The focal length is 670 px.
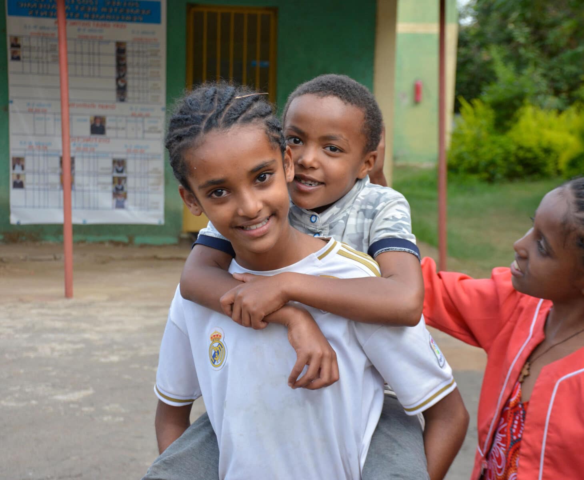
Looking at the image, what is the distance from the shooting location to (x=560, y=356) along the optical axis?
5.47ft

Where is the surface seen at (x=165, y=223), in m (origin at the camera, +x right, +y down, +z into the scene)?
(-1.37, -0.18, 7.29)

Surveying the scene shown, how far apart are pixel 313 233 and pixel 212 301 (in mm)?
389

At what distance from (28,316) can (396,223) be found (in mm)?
3997

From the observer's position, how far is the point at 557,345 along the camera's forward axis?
5.56ft

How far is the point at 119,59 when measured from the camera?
22.1 ft

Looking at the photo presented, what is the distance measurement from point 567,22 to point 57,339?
14865 mm

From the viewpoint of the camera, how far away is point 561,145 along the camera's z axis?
50.8ft

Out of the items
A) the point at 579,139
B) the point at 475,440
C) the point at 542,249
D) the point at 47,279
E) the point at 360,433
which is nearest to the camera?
the point at 360,433

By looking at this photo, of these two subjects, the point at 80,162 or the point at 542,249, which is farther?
the point at 80,162

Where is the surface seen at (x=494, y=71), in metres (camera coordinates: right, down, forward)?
(6.01, -5.02, 20.02)

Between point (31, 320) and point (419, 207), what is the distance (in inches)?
323

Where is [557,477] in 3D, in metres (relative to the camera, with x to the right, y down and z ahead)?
(0.61, 0.54, 1.54)

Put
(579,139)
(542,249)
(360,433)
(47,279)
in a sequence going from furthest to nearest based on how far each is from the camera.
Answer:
1. (579,139)
2. (47,279)
3. (542,249)
4. (360,433)

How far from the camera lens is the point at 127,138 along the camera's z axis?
6.82 meters

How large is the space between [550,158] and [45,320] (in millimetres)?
13278

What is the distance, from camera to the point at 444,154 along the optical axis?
20.5ft

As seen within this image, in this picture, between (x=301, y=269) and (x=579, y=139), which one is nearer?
(x=301, y=269)

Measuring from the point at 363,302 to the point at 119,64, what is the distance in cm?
602

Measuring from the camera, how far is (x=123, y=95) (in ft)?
22.3

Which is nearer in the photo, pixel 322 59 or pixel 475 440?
pixel 475 440

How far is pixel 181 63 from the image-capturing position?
693cm

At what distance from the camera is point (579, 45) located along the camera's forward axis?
19250 mm
